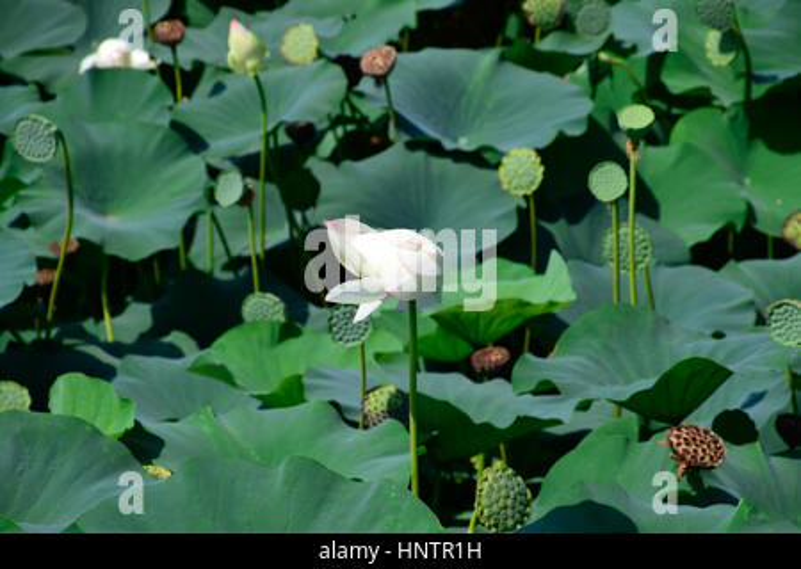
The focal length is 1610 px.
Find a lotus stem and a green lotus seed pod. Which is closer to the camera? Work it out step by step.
Lotus stem: pixel (66, 232), depth ≈ 317.5 cm
Green lotus seed pod: pixel (502, 498), depth ≈ 238.6 cm
Depths: 238.6 < 317.5
Answer: green lotus seed pod
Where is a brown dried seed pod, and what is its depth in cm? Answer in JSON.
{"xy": [695, 447], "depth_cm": 233.3}
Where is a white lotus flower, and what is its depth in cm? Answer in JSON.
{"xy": [381, 265], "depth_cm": 210.8}
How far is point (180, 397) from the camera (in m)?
2.916
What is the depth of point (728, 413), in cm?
262.3
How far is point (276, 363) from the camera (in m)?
3.026
